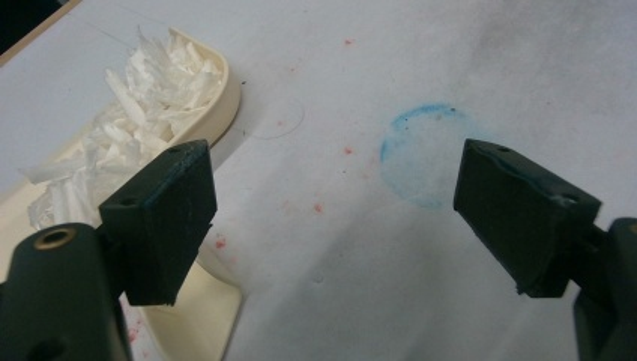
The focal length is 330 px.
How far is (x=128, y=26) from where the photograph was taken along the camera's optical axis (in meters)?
0.27

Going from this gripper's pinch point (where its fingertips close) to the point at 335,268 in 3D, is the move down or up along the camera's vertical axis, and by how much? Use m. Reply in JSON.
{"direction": "down", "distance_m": 0.037}

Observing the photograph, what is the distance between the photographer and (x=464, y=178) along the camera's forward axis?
0.310ft

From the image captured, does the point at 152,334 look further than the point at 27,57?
No

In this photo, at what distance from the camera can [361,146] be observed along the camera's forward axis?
0.472ft

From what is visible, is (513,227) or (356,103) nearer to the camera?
(513,227)

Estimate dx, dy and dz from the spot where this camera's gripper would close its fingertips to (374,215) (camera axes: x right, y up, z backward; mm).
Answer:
(17, -18, -19)

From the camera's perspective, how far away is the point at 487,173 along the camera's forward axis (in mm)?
85

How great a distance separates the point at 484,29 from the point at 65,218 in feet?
0.67

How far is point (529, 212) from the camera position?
72 millimetres

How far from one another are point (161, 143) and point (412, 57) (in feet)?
0.42

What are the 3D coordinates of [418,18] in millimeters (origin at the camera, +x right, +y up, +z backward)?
(53, 86, -173)

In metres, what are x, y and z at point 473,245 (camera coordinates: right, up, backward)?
(0.053, -0.022, -0.111)

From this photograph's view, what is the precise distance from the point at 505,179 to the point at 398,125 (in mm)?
70

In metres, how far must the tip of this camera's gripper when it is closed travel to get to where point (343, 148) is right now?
0.04

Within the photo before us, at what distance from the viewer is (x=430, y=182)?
0.13 m

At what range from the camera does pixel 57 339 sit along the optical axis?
4.7 cm

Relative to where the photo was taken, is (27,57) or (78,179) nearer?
(78,179)

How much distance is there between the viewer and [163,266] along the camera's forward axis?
0.07 m

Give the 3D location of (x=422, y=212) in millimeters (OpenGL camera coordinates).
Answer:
(39, -12, -122)

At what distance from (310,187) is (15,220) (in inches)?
7.21

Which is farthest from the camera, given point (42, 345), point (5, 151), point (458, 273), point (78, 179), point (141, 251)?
point (5, 151)

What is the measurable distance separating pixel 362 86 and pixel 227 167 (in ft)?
0.26

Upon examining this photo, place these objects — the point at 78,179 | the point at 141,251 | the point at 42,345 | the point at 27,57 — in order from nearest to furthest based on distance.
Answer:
1. the point at 42,345
2. the point at 141,251
3. the point at 78,179
4. the point at 27,57

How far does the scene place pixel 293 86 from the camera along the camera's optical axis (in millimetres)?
175

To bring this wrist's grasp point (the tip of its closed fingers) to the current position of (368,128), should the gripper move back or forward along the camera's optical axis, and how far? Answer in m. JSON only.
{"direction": "forward", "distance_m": 0.040}

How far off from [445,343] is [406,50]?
133 millimetres
